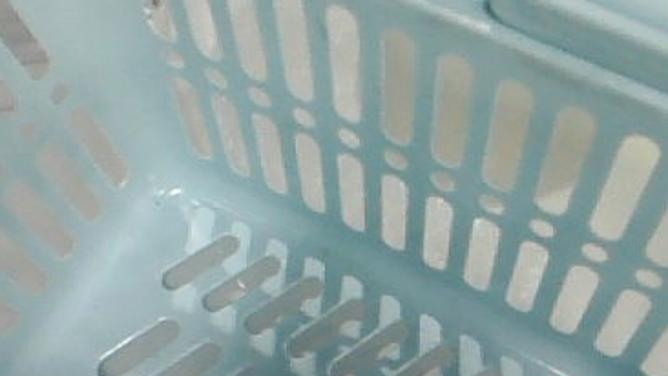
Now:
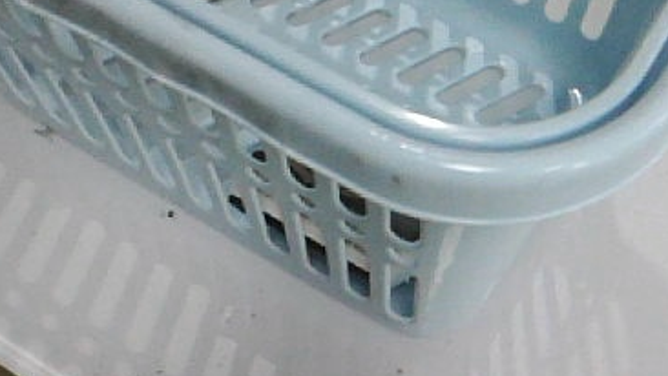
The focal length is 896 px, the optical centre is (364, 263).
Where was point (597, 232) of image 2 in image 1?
out of view
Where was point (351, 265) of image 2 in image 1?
out of view
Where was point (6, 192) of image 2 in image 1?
out of view
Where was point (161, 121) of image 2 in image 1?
out of view
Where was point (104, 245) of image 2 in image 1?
out of view
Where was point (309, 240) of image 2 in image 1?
out of view
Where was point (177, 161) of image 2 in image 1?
out of view
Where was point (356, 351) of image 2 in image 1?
out of view
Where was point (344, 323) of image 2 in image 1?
out of view
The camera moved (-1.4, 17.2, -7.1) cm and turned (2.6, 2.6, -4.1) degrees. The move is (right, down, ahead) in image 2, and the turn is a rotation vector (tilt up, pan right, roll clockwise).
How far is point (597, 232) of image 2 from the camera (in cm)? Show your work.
Same point in image 1: out of view, so can't triangulate
Estimated depth ≈ 40.8 cm
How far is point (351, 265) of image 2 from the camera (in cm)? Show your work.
Same point in image 1: out of view, so can't triangulate
Estimated depth ≈ 34.9 cm
